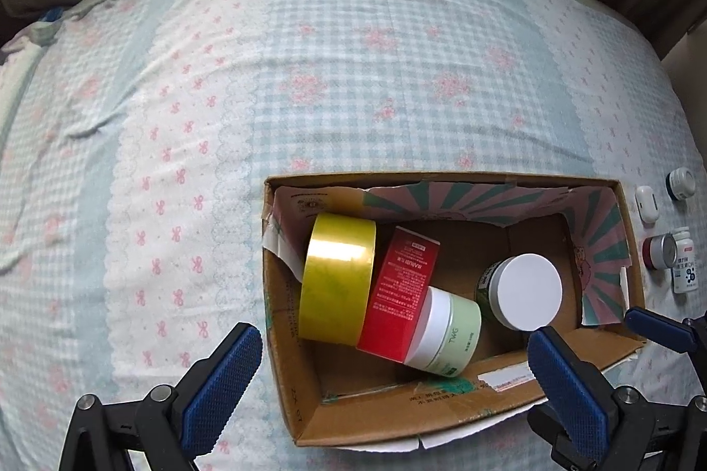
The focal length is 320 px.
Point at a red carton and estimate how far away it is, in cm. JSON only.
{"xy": [394, 307], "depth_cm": 24.1}
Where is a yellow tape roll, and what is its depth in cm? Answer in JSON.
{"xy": [337, 276], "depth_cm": 18.9}
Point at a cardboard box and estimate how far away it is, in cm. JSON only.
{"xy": [340, 394], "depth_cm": 24.9}
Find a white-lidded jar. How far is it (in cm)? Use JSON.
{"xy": [519, 290], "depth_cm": 25.3}
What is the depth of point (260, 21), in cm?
31.6
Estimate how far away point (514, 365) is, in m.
0.248
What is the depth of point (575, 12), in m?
0.450
